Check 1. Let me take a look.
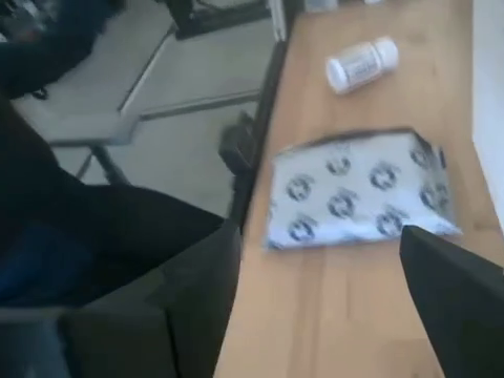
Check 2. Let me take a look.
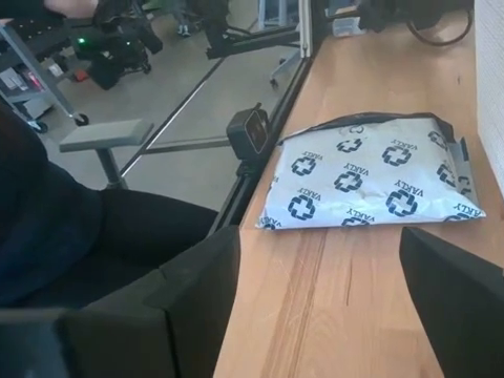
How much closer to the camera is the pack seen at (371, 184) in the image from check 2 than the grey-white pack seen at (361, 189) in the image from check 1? 43 mm.
